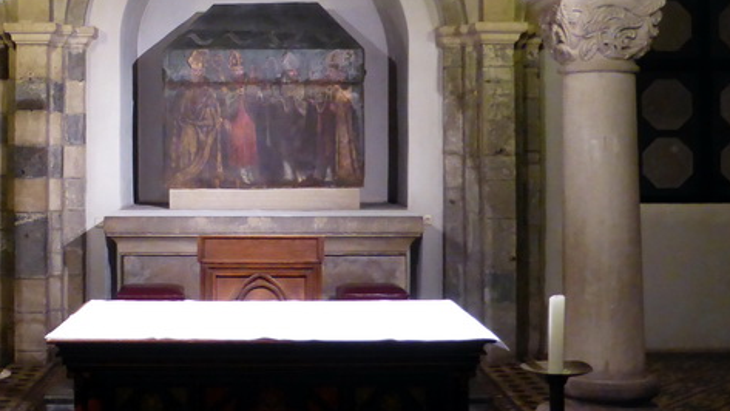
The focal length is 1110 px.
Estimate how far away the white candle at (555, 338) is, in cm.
393.9
